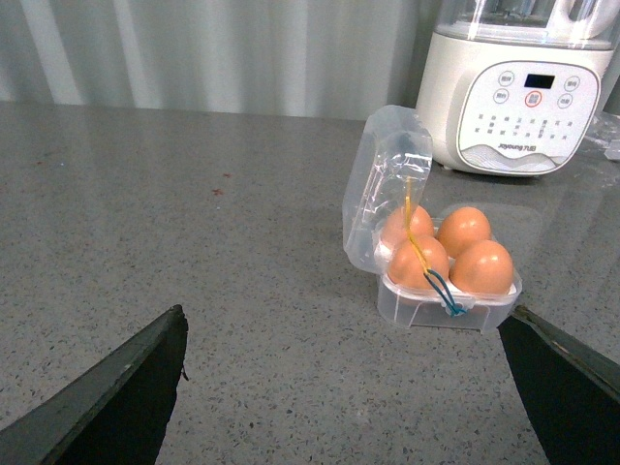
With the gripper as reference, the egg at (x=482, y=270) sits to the right.
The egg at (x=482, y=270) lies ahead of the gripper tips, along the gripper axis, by 13cm.
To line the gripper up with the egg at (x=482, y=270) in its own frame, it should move 10cm right and 7cm down.
